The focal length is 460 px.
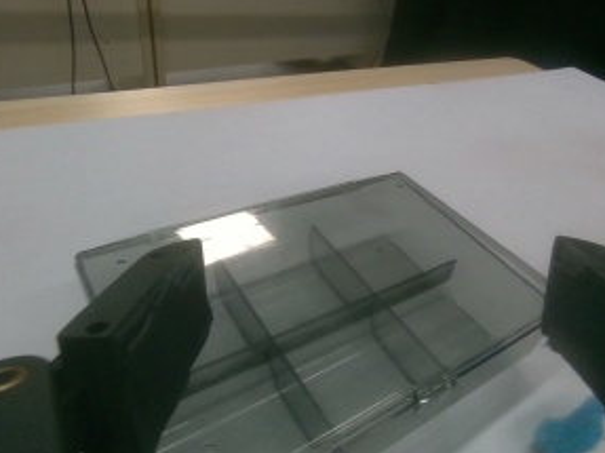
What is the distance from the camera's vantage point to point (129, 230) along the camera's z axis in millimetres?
284

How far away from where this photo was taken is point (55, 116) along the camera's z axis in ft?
1.389

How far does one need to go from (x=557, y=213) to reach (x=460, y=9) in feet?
3.540

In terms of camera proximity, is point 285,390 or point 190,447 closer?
point 190,447

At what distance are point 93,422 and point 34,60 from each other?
1420 millimetres

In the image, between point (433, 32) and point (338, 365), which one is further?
point (433, 32)

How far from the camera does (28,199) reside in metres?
0.296

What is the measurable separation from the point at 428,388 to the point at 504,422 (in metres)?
0.083

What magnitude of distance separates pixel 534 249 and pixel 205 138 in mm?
266

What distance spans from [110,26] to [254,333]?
1.324 metres

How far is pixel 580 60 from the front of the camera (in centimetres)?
90.2

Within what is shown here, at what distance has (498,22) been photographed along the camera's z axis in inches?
43.64

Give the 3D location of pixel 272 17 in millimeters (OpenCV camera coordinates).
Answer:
(-96, -696, 1547)

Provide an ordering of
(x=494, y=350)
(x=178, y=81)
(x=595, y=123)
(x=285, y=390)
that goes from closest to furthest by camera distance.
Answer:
(x=494, y=350) < (x=285, y=390) < (x=595, y=123) < (x=178, y=81)

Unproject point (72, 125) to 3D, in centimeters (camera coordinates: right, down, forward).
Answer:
(-17.8, -7.8, 36.8)

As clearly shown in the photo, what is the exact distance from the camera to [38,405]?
57mm

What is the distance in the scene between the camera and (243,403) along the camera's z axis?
0.202 metres

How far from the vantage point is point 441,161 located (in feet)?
1.304

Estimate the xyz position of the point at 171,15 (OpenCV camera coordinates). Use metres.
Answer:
(-0.382, -0.620, 1.380)

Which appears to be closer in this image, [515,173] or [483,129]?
[515,173]

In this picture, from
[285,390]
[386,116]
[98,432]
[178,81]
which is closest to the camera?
[98,432]

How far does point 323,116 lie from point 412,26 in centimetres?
121.5

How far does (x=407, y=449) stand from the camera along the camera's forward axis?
195mm
